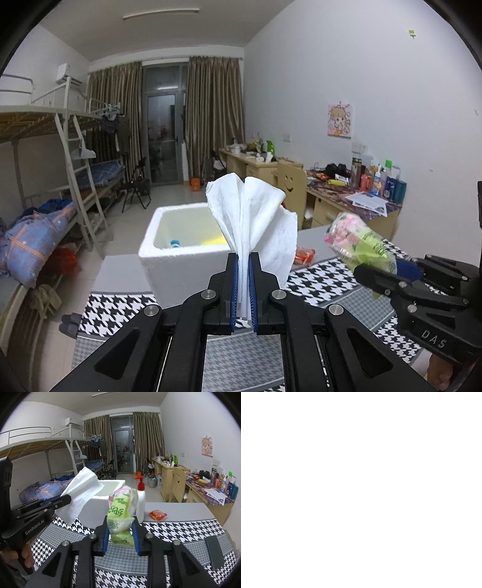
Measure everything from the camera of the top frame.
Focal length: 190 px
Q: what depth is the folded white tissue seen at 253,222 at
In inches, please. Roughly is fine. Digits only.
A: 5
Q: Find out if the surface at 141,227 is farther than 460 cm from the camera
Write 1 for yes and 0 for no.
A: 0
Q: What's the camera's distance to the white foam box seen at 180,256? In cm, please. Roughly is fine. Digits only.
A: 23
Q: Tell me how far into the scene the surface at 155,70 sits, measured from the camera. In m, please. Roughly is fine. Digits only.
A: 2.67
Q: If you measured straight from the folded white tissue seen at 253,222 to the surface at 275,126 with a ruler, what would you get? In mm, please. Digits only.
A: 2646
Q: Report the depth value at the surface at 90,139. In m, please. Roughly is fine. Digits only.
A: 2.59
